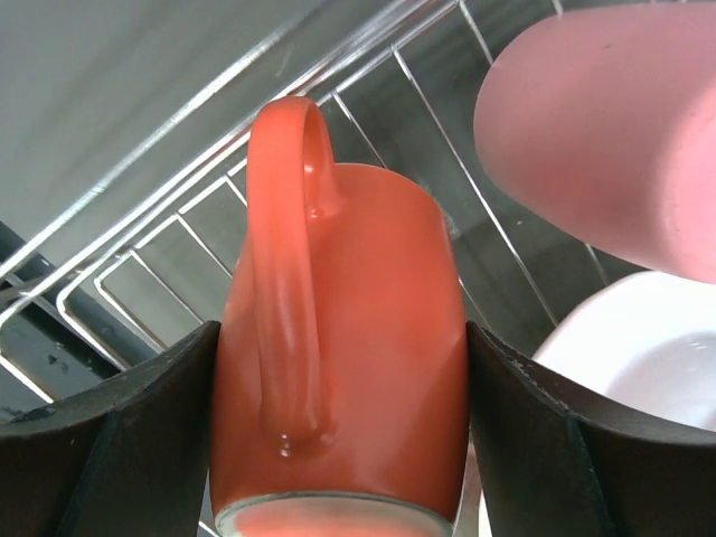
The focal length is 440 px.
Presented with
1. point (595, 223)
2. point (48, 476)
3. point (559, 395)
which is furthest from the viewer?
point (595, 223)

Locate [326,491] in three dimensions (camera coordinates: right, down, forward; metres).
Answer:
(-0.006, 0.044, 0.088)

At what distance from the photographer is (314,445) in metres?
0.090

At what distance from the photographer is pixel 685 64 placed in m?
0.089

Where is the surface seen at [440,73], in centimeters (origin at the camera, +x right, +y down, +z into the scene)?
(3.8, -9.2, 20.1)

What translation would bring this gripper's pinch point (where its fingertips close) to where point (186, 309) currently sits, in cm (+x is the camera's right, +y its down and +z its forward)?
(-9.5, 0.1, 10.2)

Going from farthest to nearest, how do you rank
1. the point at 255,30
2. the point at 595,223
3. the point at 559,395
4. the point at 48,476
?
the point at 255,30 > the point at 595,223 > the point at 559,395 > the point at 48,476

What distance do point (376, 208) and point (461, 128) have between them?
0.105m

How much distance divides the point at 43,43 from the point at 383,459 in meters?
0.227

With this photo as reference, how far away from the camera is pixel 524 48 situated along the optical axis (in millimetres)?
149

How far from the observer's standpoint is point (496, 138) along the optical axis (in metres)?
0.157

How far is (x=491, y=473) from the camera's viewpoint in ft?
0.376

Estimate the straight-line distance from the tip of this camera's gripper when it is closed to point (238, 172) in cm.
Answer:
11.4

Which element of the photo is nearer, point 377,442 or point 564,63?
point 377,442

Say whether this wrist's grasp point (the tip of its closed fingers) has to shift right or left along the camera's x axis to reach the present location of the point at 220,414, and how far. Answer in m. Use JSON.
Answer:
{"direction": "left", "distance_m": 0.029}

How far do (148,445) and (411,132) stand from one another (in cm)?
17.5

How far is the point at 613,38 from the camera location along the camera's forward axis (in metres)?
0.110

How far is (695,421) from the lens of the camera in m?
0.157

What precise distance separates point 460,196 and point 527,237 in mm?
45

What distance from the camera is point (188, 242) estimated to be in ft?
0.768

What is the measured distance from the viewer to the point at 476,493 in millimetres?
178

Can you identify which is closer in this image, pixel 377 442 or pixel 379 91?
pixel 377 442

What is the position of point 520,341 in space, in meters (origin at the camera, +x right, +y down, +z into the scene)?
(0.098, 0.042, 0.262)

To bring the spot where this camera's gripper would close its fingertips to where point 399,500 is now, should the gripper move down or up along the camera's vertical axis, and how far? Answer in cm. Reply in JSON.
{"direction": "down", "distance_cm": 2.8}

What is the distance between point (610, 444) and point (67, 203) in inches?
10.01

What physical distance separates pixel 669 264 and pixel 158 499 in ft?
0.409

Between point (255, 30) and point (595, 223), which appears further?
point (255, 30)
